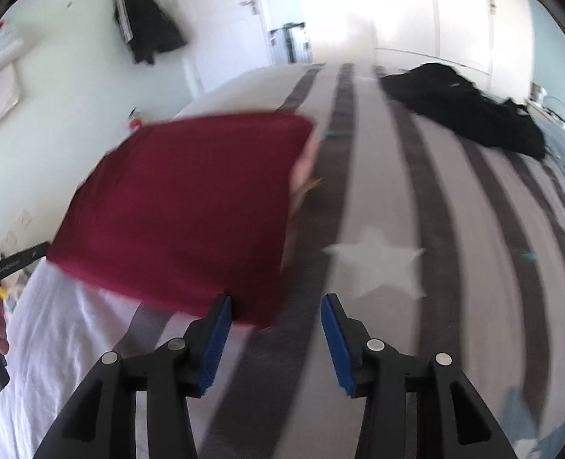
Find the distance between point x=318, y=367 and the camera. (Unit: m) Depth: 0.108 metres.
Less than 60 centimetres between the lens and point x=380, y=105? yes
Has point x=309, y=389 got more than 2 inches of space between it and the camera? yes
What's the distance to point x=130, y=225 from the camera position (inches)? Looks like 6.4 inches.
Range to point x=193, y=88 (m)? Maybe 1.926 metres.
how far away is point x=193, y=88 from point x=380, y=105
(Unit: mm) Looks like 2238 millimetres.
